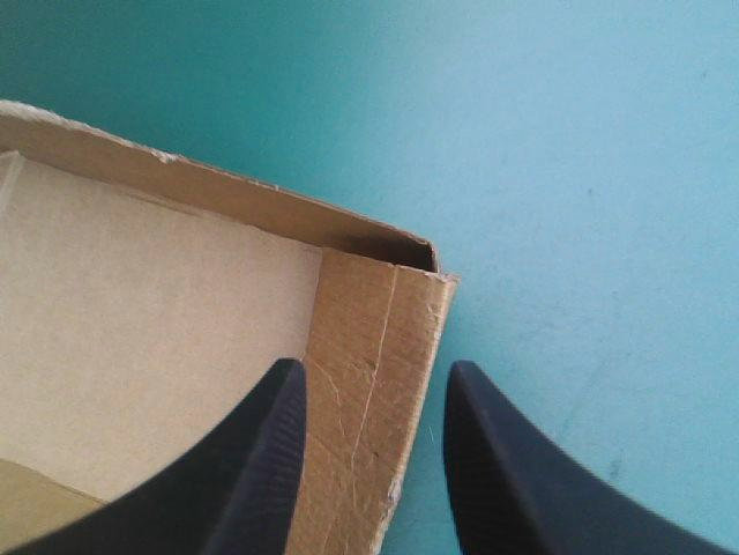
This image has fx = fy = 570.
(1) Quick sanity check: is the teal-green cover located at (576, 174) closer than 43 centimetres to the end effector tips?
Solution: yes
